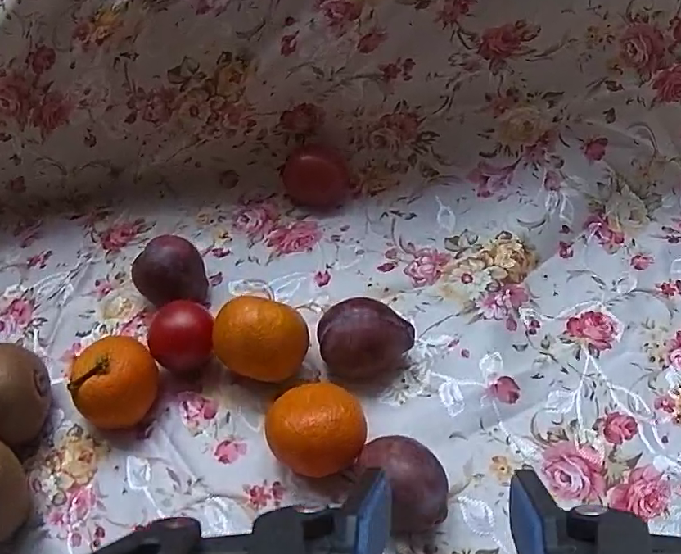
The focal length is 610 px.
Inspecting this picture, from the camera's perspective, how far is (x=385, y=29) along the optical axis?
306 mm

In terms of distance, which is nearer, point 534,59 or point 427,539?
point 427,539

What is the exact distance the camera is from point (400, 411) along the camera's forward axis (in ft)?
0.882

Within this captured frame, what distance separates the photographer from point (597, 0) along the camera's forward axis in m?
0.290

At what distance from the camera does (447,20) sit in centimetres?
30.3

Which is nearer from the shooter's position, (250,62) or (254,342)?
(254,342)

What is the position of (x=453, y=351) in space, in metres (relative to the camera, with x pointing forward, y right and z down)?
(0.284, 0.053, 0.035)

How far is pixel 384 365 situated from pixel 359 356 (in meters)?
0.014

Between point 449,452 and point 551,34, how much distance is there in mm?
228

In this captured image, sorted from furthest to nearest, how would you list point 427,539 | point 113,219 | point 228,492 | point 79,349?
point 113,219
point 79,349
point 228,492
point 427,539

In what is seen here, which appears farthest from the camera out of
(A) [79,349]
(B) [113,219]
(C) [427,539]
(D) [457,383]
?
(B) [113,219]

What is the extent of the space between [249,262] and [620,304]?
20.0cm

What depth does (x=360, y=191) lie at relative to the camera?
14.19 inches

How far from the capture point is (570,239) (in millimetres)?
327

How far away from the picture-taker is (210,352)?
0.924 ft

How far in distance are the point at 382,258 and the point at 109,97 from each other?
191 mm

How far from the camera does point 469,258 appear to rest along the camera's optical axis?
319 millimetres

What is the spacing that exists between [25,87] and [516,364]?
0.321 m

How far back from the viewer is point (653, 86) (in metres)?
0.314

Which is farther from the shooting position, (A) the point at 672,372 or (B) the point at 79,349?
(B) the point at 79,349

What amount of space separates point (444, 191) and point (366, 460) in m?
0.177

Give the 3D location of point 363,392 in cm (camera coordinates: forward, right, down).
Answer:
(27.8, 1.0, 5.3)

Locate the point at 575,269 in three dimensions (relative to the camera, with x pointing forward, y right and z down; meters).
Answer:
(0.315, 0.127, -0.006)
